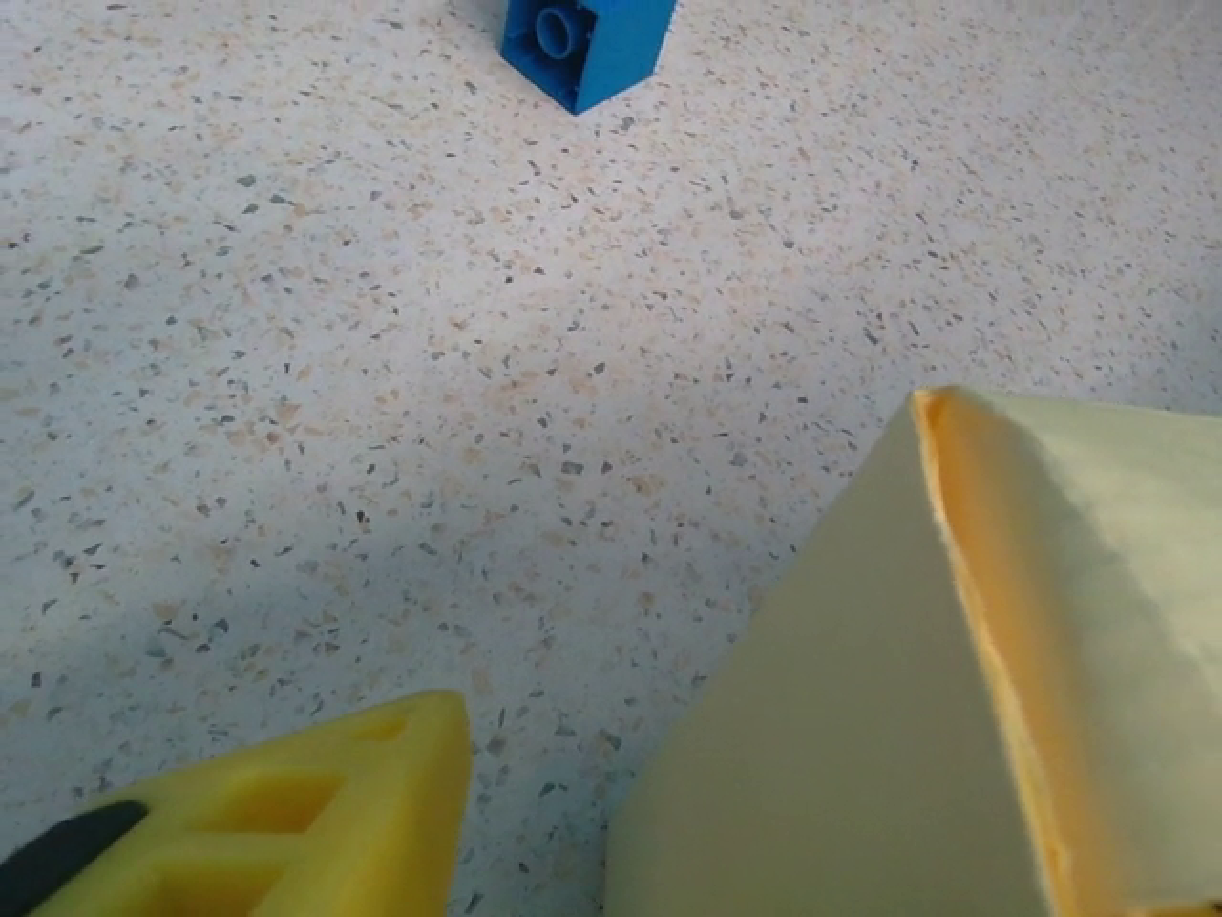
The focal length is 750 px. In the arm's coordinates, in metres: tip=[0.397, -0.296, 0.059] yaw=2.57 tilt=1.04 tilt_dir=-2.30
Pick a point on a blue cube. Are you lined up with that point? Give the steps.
Blue cube: at (585, 42)
Where the gripper would land if lowered vertically: (555, 782)
Offset right in the picture ≈ -0.005 m (measured in the arm's xy plane; from this camera angle, the point appears right of the landing spot)
Offset up in the picture ≈ 0.189 m
Picture right, in the arm's axes = (cos(yaw), sin(yaw)) = (cos(2.57), sin(2.57)) = (-0.841, 0.541)
Picture up, in the arm's axes = (-sin(yaw), cos(yaw)) = (-0.541, -0.841)
Move = offset right × picture right + offset up × picture up = -0.005 × (-0.841, 0.541) + 0.189 × (-0.541, -0.841) = (-0.098, -0.162) m
Target = tip + move = (0.397, -0.296) + (-0.098, -0.162) = (0.299, -0.458) m
Distance to move = √((-0.098)² + (-0.162)²) = 0.189 m
Lined up (within 0.02 m)? 0.189 ≥ 0.02, so no
